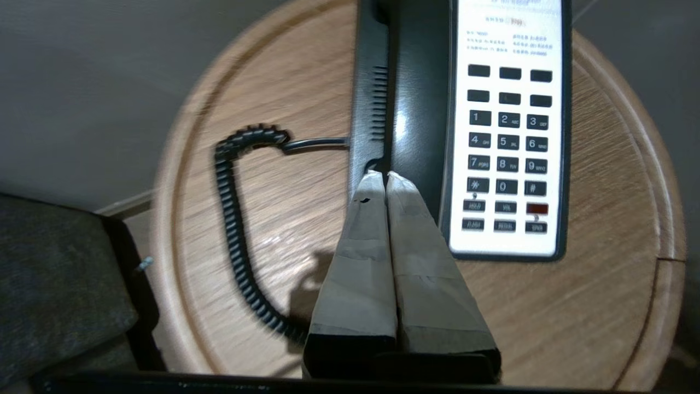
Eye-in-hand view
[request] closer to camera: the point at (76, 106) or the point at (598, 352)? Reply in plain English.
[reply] Comparing the point at (76, 106) with the point at (598, 352), the nearer to the camera is the point at (598, 352).
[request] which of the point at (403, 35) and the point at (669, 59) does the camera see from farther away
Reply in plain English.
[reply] Between the point at (403, 35) and the point at (669, 59), the more distant from the lens is the point at (669, 59).
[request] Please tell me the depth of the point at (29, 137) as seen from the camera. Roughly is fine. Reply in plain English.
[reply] Measured from the camera, the point at (29, 137) is 45 centimetres away.
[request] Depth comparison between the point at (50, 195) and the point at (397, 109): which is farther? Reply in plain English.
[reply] As for the point at (50, 195) and the point at (397, 109), the farther away is the point at (50, 195).
